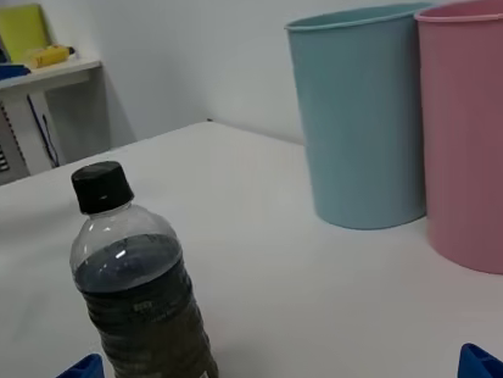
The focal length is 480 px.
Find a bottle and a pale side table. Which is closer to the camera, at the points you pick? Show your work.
Bottle: at (141, 300), depth ≈ 28.5 cm
Pale side table: at (42, 79), depth ≈ 157.7 cm
Depths: 28.5 < 157.7
Answer: bottle
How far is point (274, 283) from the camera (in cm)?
47.6
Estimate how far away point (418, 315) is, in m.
0.400
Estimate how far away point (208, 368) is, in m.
0.337
